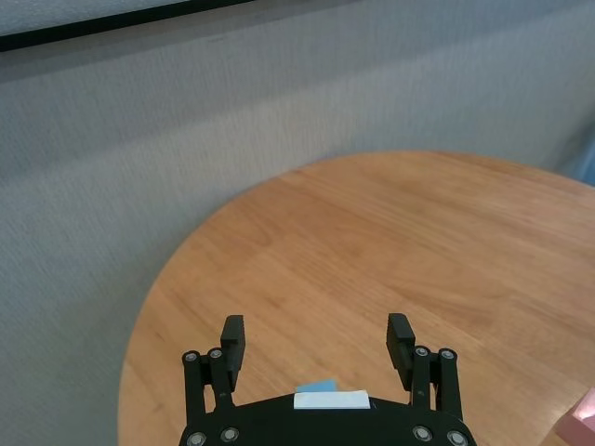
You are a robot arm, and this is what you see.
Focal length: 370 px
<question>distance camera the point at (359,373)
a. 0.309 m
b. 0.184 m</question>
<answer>a. 0.309 m</answer>
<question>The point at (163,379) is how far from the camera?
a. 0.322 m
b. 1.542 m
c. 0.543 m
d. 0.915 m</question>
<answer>a. 0.322 m</answer>
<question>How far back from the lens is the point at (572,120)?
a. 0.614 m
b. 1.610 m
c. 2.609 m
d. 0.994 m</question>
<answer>d. 0.994 m</answer>
